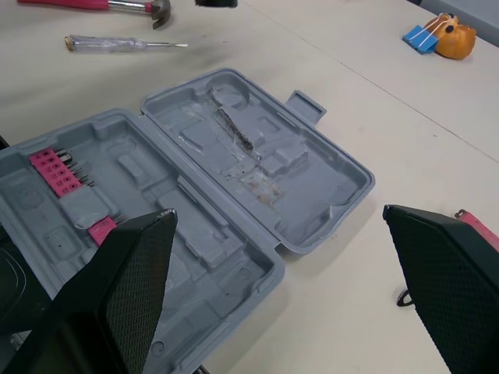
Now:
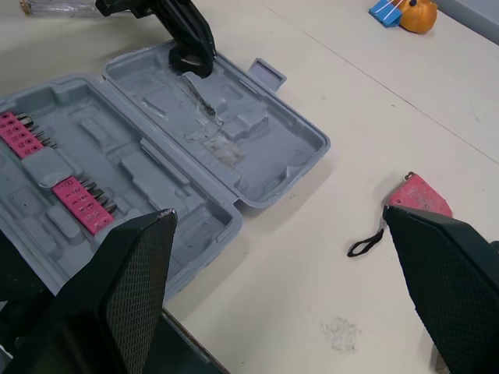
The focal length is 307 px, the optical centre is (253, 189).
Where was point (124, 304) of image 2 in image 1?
on the gripper
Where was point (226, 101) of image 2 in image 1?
[264, 135]
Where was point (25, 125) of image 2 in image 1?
[64, 162]
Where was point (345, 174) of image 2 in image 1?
hidden
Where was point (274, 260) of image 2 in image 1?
[317, 311]
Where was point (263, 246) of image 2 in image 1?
[306, 294]
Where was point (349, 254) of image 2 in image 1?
[399, 303]
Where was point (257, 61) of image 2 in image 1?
[296, 93]
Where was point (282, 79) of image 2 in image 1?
[322, 111]
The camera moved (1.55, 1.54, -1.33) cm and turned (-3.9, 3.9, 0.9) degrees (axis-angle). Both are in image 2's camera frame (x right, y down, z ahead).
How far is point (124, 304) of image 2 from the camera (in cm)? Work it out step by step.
In image 1: it moves with the camera, so can't triangulate
Estimated depth ≈ 6.3 cm
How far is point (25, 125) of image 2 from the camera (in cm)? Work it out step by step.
In image 1: (64, 162)
Lens distortion: too large to triangulate
Estimated depth ≈ 22.7 cm
